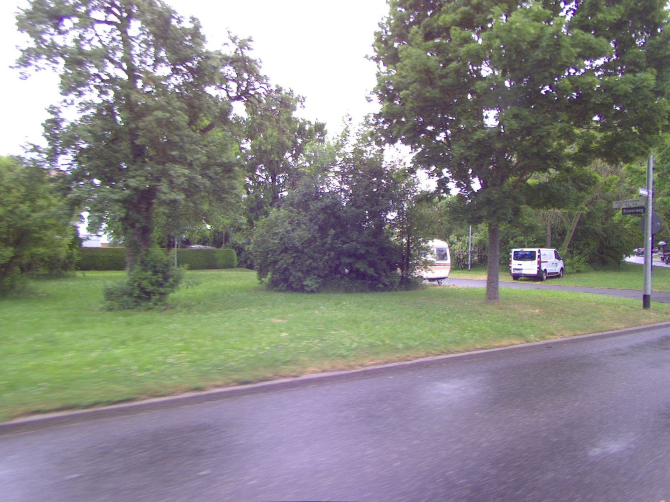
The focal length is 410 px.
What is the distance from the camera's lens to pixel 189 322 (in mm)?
6945

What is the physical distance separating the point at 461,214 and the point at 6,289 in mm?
14991

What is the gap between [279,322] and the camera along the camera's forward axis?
691cm

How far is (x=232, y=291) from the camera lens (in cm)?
1392

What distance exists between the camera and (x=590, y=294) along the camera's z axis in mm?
14024

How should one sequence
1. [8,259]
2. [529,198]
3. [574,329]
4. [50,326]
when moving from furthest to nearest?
1. [8,259]
2. [529,198]
3. [574,329]
4. [50,326]

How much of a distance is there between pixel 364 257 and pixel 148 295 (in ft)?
25.5

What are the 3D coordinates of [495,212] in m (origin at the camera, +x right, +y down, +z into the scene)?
(3.98, -0.91, 10.49)

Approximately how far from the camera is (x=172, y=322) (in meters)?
6.84

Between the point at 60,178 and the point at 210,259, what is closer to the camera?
the point at 60,178

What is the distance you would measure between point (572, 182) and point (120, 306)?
13.6 meters

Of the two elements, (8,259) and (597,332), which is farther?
(8,259)

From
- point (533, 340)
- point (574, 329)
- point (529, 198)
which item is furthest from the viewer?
point (529, 198)

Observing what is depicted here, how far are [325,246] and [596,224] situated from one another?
94.2 ft

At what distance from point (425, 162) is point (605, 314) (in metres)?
5.50

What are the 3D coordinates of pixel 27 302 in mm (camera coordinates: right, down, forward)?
(-8568, 1389, 11066)

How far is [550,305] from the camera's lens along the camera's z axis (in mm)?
11029

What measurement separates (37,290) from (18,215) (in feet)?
8.77

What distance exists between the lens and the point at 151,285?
10505mm

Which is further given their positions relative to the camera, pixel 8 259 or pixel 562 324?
pixel 8 259

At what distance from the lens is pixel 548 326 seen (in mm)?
8153

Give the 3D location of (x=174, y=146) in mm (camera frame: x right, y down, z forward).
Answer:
(-3954, -2468, 9960)

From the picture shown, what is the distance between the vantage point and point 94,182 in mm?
10241
